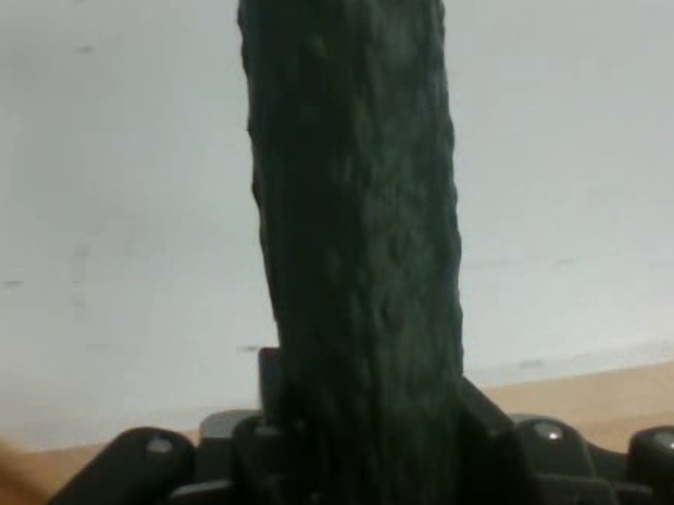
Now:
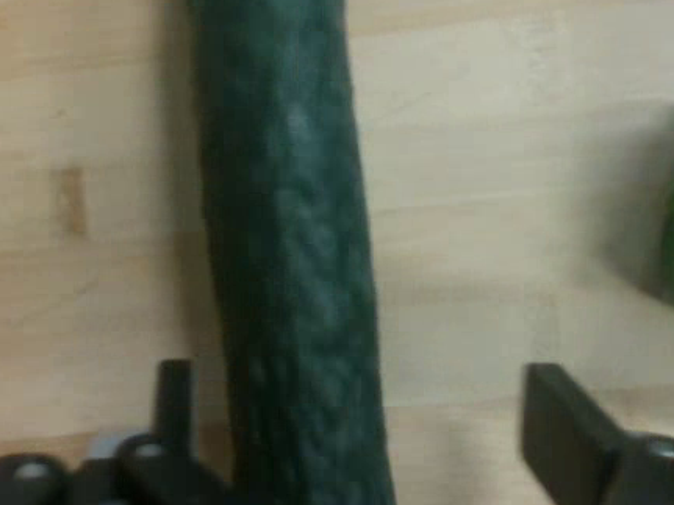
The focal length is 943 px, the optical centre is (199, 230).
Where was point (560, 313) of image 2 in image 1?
out of view
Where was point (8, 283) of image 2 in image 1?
out of view
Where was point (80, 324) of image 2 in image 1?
out of view
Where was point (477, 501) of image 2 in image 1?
out of view
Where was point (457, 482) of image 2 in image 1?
out of view
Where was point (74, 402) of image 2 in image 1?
out of view
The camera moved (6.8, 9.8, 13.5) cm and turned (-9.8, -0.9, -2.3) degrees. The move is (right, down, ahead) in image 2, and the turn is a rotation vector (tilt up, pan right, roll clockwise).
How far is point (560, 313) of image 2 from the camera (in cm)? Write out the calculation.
In image 1: out of view, so can't triangulate
Depth by eye ≈ 23.2 cm
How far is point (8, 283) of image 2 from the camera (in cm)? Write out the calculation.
In image 1: out of view, so can't triangulate
Depth by eye ≈ 24.8 cm
